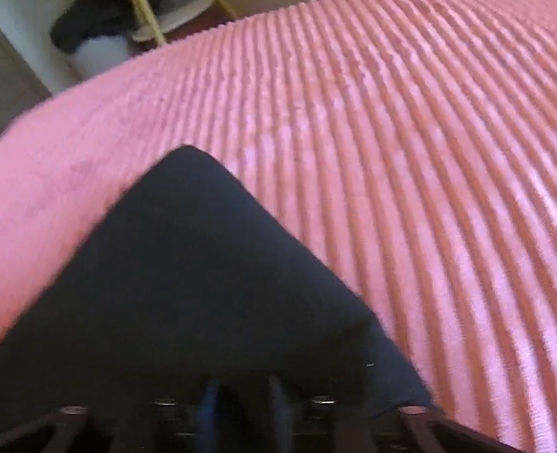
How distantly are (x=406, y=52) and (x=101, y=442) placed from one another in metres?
0.316

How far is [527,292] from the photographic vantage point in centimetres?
14.8

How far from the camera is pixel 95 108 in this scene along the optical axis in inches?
19.11

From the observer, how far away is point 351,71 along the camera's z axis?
0.304 meters

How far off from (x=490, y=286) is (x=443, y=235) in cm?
3.5

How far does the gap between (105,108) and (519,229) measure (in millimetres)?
461

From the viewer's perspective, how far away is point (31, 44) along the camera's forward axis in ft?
6.824

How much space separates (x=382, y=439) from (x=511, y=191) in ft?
0.510

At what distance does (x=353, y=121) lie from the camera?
0.263 m

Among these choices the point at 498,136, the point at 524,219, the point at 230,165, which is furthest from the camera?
the point at 230,165

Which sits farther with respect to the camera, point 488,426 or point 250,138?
point 250,138

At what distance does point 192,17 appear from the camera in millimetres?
1547

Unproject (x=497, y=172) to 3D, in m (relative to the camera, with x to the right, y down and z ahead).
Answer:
(0.114, -0.031, 0.193)

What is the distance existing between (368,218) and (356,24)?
0.236 metres

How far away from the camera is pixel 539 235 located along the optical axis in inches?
6.37

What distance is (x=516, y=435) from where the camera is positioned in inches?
4.50

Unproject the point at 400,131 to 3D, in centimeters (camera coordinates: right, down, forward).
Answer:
(7.4, -5.9, 24.1)

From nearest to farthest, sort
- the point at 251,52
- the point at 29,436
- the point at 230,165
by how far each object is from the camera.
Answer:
the point at 29,436 < the point at 230,165 < the point at 251,52

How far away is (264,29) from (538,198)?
357 millimetres

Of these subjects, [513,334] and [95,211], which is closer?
[513,334]

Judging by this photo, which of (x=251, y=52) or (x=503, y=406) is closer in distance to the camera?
(x=503, y=406)

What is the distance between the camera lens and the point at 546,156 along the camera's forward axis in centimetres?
18.8

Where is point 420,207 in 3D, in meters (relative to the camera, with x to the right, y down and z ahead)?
(0.071, -0.011, 0.199)
